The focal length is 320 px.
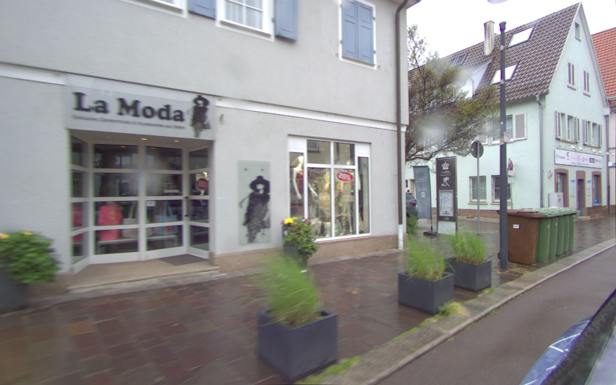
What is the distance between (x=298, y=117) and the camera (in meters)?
6.55

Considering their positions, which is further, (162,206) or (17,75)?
(162,206)

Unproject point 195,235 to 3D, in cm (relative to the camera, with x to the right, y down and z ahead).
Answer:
(-237, 97, 695)

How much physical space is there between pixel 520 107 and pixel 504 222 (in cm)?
1345

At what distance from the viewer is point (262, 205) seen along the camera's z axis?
6058 mm

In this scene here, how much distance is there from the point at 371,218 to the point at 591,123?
1875cm

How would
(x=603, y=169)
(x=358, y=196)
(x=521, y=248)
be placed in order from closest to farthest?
1. (x=521, y=248)
2. (x=358, y=196)
3. (x=603, y=169)

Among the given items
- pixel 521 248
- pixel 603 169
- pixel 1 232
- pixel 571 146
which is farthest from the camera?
pixel 603 169

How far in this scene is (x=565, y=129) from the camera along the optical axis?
16.7m

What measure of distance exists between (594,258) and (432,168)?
16.9 feet

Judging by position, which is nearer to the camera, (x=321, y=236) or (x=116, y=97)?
(x=116, y=97)

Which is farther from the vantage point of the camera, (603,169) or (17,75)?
(603,169)

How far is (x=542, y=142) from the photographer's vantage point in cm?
1557

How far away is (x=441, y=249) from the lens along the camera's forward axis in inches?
789

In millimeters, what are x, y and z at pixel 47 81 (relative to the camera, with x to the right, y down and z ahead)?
(-3531, -1423, 4379)

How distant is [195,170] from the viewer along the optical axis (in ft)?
21.3

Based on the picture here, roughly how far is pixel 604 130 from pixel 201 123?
957 inches

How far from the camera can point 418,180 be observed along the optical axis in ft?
35.8

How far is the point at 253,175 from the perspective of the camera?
236 inches

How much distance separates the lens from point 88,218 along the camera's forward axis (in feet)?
18.8

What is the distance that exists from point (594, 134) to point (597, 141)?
113 cm

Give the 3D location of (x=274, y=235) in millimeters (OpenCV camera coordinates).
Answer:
(-572, 863, 6189)

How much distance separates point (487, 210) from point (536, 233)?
12640mm
